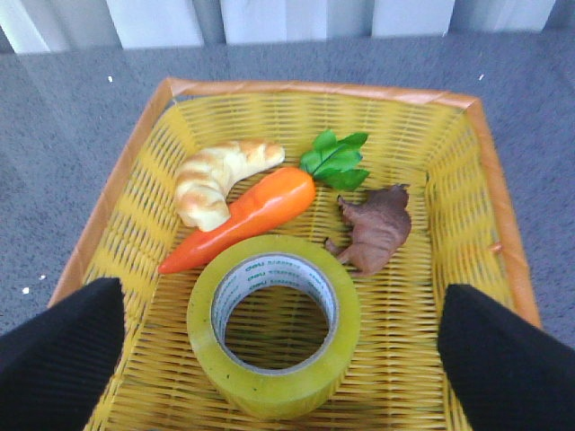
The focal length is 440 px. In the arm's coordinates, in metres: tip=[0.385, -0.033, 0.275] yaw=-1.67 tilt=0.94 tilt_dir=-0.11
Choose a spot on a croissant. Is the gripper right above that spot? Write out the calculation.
Croissant: pixel (216, 180)
Going straight down, the gripper lands at: (293, 426)
Gap right in the picture ≈ -0.056 m
Gap up in the picture ≈ 0.172 m
Picture right, in the arm's axes = (cos(yaw), sin(yaw)) = (cos(-1.67), sin(-1.67)) = (-0.099, -0.995)
Picture up, in the arm's axes = (-sin(yaw), cos(yaw)) = (0.995, -0.099)
Move = gap right × picture right + gap up × picture up = -0.056 × (-0.099, -0.995) + 0.172 × (0.995, -0.099) = (0.177, 0.039) m
Goal = tip + move = (0.385, -0.033) + (0.177, 0.039) = (0.562, 0.006) m
Length of the move = √(0.177² + 0.039²) = 0.181 m
Lined up (within 0.02 m)? 0.181 ≥ 0.02, so no
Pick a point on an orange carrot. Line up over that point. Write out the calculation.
Orange carrot: pixel (247, 216)
Going straight down, the gripper lands at: (293, 426)
Gap right in the picture ≈ -0.033 m
Gap up in the picture ≈ 0.146 m
Picture right, in the arm's axes = (cos(yaw), sin(yaw)) = (cos(-1.67), sin(-1.67)) = (-0.099, -0.995)
Picture up, in the arm's axes = (-sin(yaw), cos(yaw)) = (0.995, -0.099)
Move = gap right × picture right + gap up × picture up = -0.033 × (-0.099, -0.995) + 0.146 × (0.995, -0.099) = (0.149, 0.018) m
Goal = tip + move = (0.385, -0.033) + (0.149, 0.018) = (0.534, -0.015) m
Length of the move = √(0.149² + 0.018²) = 0.150 m
Lined up before the move (within 0.02 m)? 0.150 ≥ 0.02, so no
